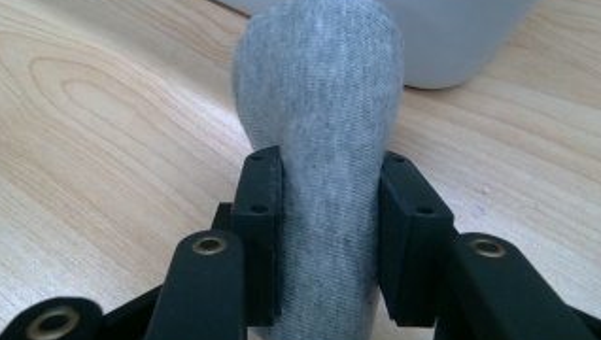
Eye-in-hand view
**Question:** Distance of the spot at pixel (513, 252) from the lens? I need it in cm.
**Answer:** 6.9 cm

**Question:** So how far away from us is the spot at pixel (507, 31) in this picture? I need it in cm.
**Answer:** 14.2 cm

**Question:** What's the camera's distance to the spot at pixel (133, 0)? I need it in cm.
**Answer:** 19.8 cm

